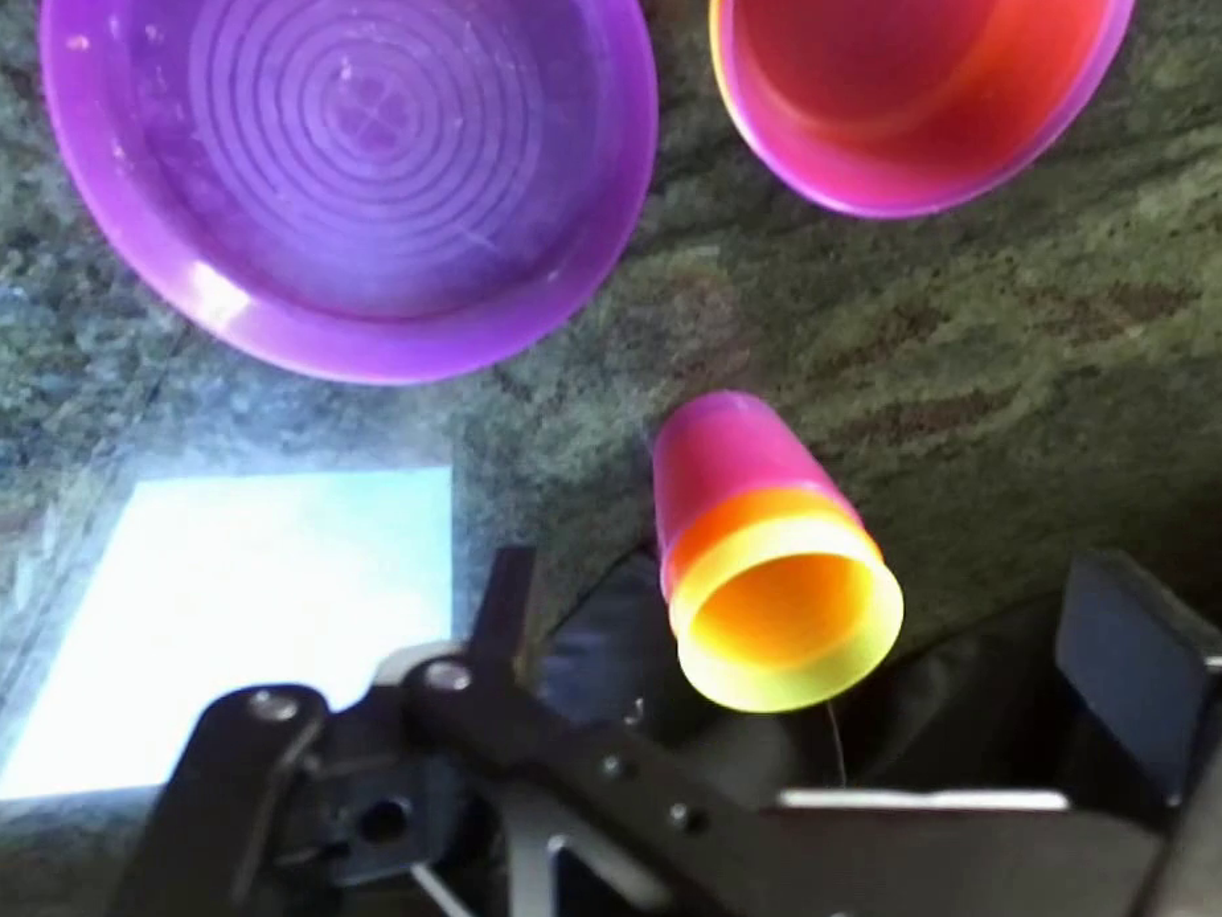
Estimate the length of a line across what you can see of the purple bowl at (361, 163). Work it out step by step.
True size ~ 18.1 cm
Opposite edges: (80, 191), (646, 191)
Apparent size = 646 - 80 = 566 px
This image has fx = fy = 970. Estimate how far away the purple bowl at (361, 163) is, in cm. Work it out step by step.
Depth = focal length * true size / apparent size = 970 * 18.1 / 566 = 31.0 cm
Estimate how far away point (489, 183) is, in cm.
34.0
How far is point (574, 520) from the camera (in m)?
0.439
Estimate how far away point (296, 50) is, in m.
0.307
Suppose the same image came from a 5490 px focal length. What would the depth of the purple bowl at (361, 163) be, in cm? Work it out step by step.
Depth = focal length * true size / apparent size = 5490 * 18.1 / 566 = 175.6 cm
